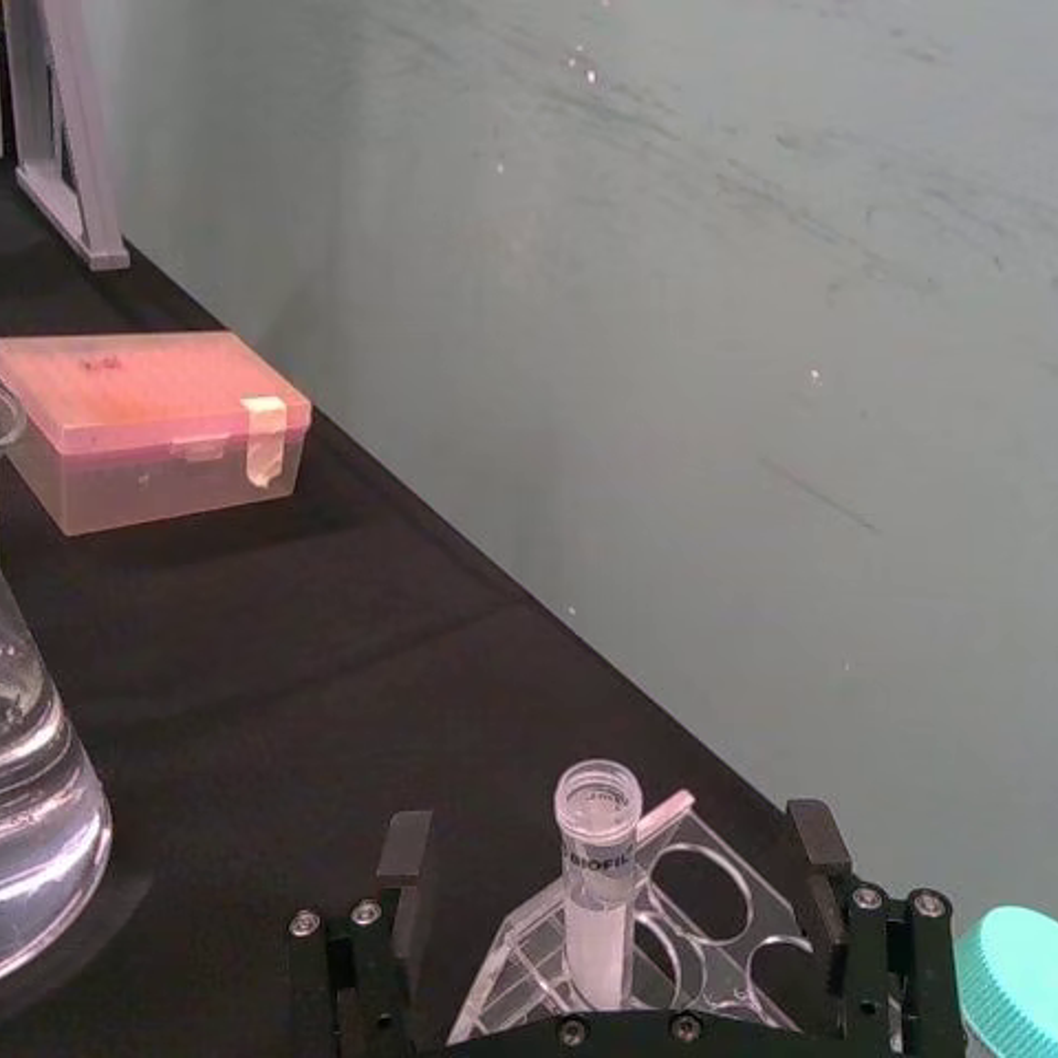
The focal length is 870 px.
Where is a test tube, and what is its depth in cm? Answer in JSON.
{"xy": [598, 794], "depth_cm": 18.6}
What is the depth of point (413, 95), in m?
0.913
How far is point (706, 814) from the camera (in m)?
0.357
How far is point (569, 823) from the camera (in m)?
0.179
